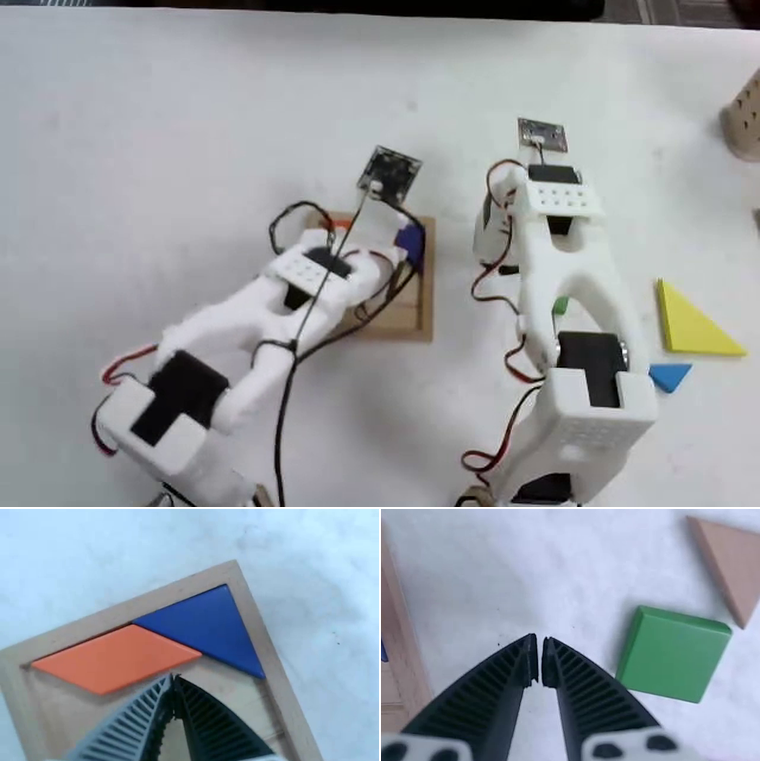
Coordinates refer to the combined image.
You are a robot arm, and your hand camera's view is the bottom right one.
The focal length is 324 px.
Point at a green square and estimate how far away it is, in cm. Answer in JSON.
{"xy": [673, 652], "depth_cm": 12.7}
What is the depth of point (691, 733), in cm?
15.3
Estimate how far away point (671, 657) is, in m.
0.13
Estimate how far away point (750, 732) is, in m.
0.15
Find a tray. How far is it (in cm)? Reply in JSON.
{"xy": [390, 619], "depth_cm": 12.8}
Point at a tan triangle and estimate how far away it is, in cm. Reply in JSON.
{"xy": [736, 566], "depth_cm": 11.6}
